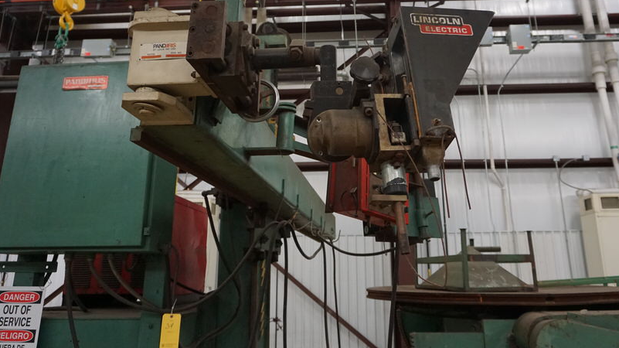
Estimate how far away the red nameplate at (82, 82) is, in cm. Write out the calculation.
Opposite edges: (62, 83), (108, 82)
Actual size ≈ 23.0 cm
Size in the image = √((108 - 62)² + (83 - 82)²) = 46 px
Focal length ≈ 490 px
Depth = focal length · actual size / size in the image = 490 · 23.0 / 46 = 245.0 cm
